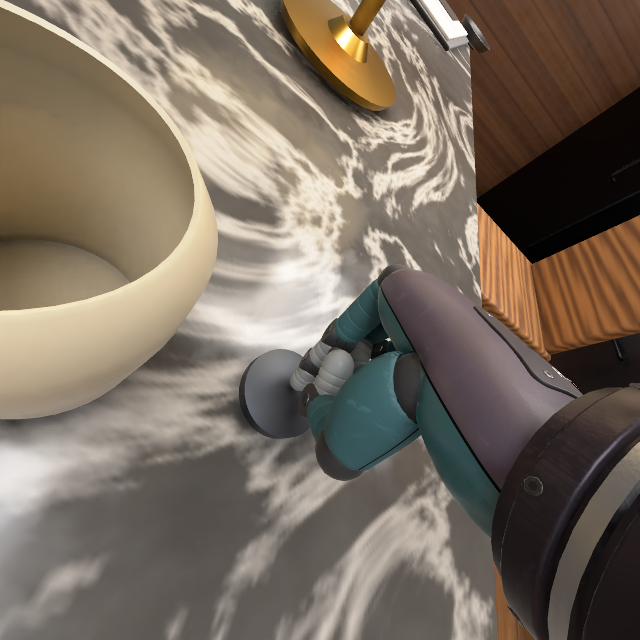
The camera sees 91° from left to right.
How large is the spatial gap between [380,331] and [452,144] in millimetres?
624

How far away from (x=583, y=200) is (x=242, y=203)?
2.47 metres

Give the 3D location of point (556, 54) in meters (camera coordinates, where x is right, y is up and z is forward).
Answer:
(1.679, 1.884, 2.208)

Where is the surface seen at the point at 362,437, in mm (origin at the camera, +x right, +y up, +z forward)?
(14, -39, 103)

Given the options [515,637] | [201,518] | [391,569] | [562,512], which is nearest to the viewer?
[562,512]

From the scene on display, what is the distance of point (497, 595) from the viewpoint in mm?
1265

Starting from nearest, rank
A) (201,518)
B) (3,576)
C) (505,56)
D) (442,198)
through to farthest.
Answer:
(3,576)
(201,518)
(442,198)
(505,56)

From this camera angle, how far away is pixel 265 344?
0.21 m

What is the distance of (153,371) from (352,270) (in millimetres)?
191

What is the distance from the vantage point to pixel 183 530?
5.88 inches

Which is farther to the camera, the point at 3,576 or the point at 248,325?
the point at 248,325

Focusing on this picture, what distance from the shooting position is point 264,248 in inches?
9.54

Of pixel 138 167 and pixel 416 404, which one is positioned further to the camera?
pixel 138 167

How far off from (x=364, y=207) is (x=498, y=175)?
3279mm

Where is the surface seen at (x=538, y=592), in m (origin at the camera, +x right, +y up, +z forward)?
(0.037, -0.047, 0.053)

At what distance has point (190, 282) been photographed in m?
0.09

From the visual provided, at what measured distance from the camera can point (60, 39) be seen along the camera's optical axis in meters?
0.08

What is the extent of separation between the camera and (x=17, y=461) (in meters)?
0.13

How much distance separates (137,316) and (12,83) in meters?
0.10

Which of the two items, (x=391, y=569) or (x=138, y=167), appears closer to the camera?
(x=138, y=167)

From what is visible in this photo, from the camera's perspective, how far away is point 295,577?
17.0cm

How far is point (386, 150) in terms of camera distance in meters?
0.43

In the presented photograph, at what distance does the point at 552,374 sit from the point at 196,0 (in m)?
0.44
